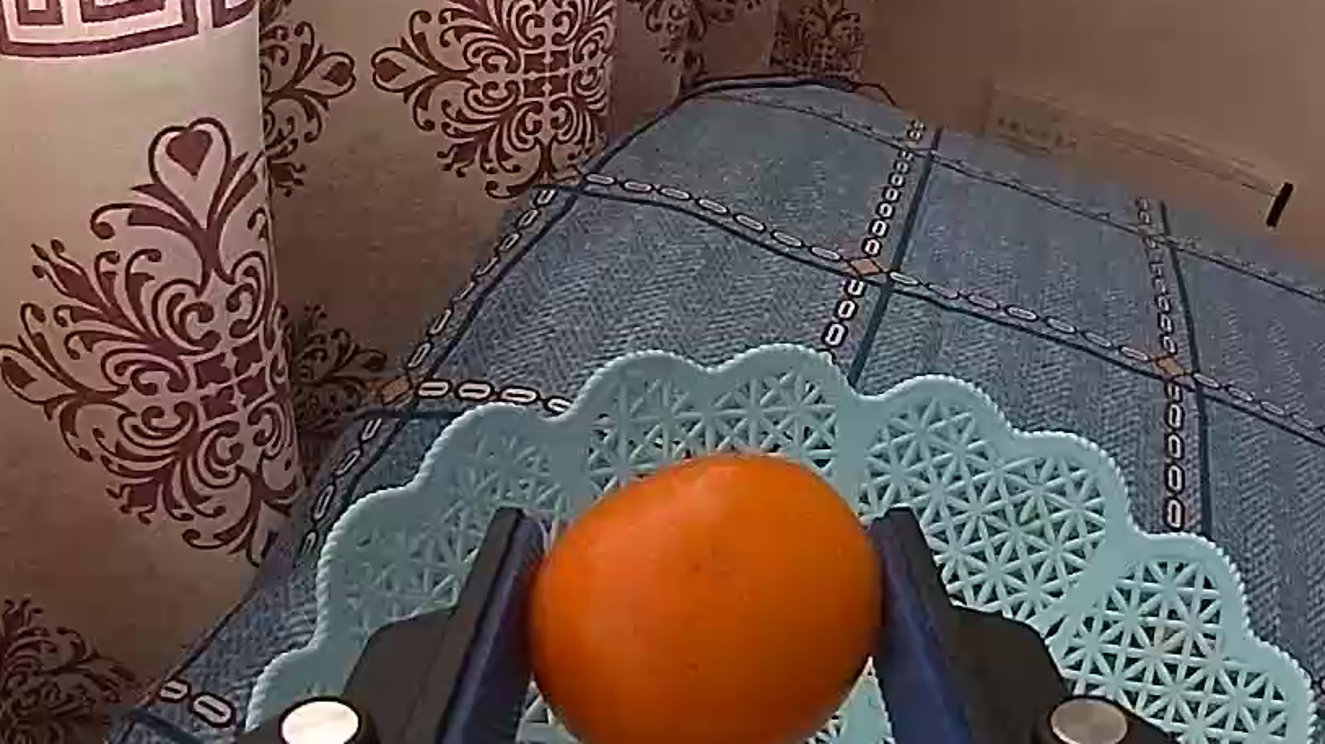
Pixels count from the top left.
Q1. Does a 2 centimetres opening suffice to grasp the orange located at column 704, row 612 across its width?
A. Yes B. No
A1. B

